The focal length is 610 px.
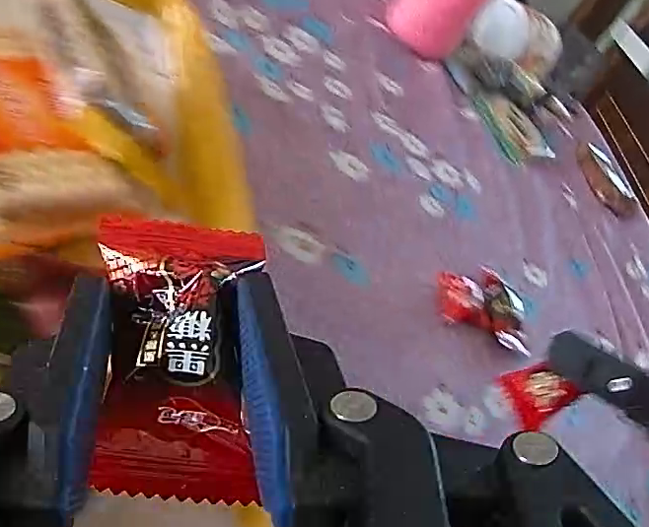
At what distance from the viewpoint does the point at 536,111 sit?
690 mm

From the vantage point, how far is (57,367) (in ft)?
0.28

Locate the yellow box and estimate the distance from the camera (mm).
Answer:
(193, 43), 274 mm

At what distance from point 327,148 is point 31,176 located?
223mm

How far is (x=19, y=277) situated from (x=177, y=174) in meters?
0.12

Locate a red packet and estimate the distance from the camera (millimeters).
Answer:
[177, 365], 115 millimeters

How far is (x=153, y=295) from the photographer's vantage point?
0.392ft

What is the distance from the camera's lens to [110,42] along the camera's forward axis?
23.3 centimetres

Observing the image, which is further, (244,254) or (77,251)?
(77,251)

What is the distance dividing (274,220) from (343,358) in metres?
0.08

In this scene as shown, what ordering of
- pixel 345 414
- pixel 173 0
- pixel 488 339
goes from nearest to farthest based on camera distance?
pixel 345 414, pixel 173 0, pixel 488 339

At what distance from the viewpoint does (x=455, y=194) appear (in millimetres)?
441

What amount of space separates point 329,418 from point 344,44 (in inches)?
16.40

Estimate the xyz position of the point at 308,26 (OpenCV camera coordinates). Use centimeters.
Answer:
(-0.8, -17.8, 43.6)

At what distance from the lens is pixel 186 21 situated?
28.2cm

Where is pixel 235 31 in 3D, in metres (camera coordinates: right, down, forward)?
(-0.057, -0.156, 0.386)

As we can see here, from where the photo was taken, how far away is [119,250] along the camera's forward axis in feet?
0.40

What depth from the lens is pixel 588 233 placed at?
1.857 feet

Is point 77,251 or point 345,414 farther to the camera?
point 77,251
